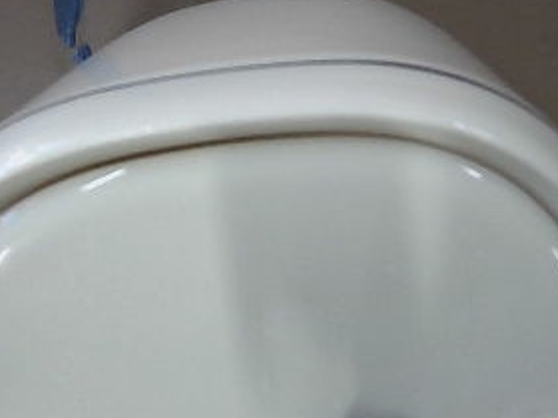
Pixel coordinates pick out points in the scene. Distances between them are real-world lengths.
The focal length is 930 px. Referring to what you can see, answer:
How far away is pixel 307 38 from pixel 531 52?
0.305ft

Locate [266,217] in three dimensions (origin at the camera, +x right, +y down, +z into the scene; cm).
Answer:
(-0.2, 0.1, 14.0)

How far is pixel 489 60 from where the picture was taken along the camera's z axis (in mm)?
265

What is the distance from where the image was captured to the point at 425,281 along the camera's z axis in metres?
0.143

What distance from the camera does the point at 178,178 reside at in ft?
0.453

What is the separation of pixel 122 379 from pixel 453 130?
6.6cm

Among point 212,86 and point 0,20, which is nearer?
point 212,86

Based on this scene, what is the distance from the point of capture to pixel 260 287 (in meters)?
0.145

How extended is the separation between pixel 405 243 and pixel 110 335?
0.049m

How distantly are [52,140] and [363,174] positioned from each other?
0.046 m

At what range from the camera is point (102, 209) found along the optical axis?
0.140 meters

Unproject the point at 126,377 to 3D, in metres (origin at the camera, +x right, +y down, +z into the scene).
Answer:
(-0.024, 0.027, 0.152)

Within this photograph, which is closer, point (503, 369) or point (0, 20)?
point (503, 369)

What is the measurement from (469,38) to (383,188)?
0.139 m

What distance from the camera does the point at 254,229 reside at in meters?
0.141

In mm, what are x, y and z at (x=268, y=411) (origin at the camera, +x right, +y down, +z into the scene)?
(-2, 33, 153)

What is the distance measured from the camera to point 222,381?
0.497ft

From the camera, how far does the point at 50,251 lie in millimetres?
143

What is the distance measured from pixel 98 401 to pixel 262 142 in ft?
0.169

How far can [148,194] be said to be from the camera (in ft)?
0.456
